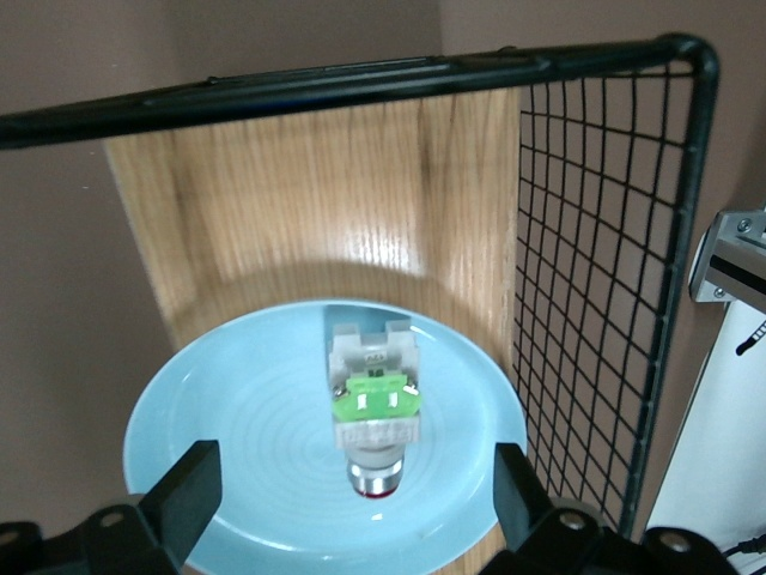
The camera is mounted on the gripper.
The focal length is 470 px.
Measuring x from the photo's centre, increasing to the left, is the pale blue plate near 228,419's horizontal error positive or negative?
Positive
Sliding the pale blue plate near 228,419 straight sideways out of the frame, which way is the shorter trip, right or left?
Left
